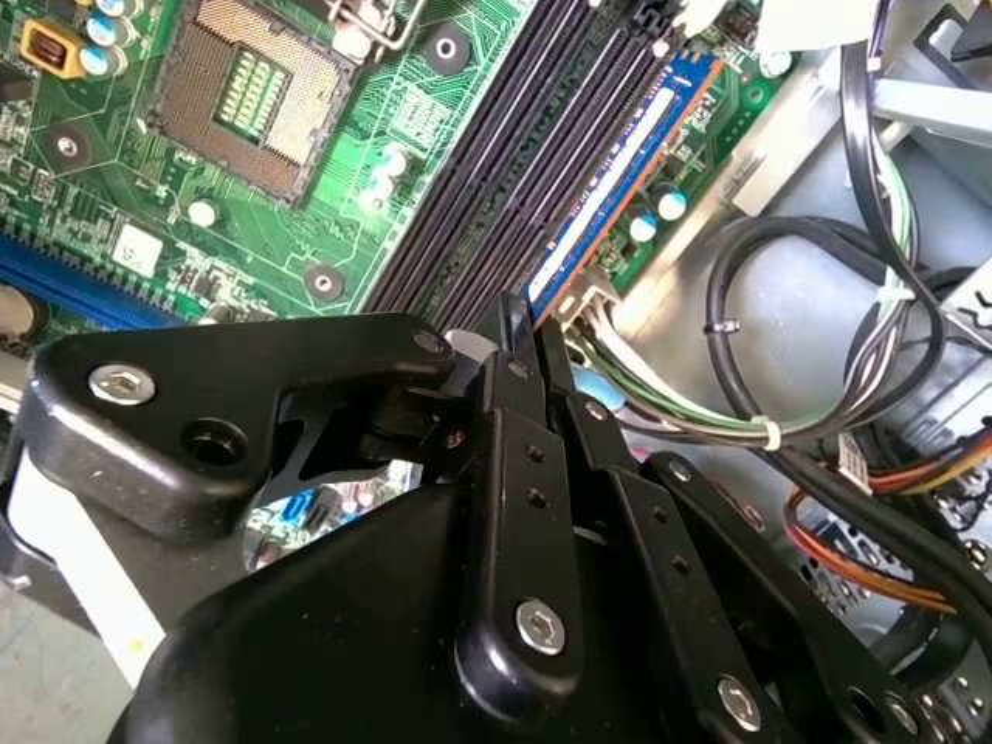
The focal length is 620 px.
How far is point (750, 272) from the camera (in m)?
0.204
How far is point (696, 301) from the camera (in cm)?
20.8
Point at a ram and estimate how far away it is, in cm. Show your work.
Pixel: (620, 180)
Opposite edges: (532, 308), (699, 58)
Apparent span = √((699 - 532)² + (308 - 58)²) = 301 px
Physical span ≈ 7.6 cm
Depth = focal length · physical span / apparent span = 620 · 7.6 / 301 = 15.7 cm
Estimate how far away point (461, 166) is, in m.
0.168
